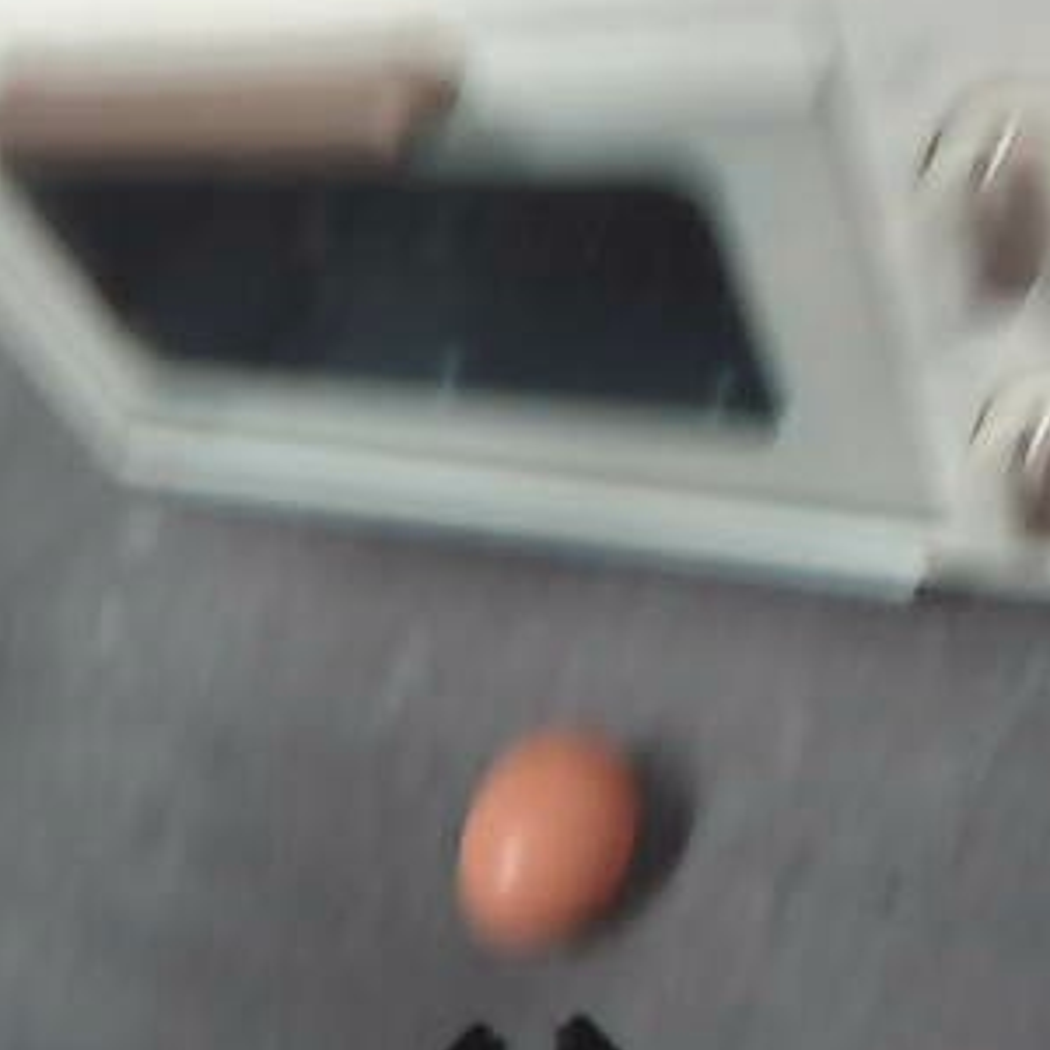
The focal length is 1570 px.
Query: The egg at (x=551, y=841): how long?
Options: 60 mm | 37 mm | 13 mm | 22 mm
Result: 60 mm
Query: Measure the width of the egg at (x=551, y=841) from the image.
Options: 20 mm | 91 mm | 197 mm | 42 mm
Result: 42 mm
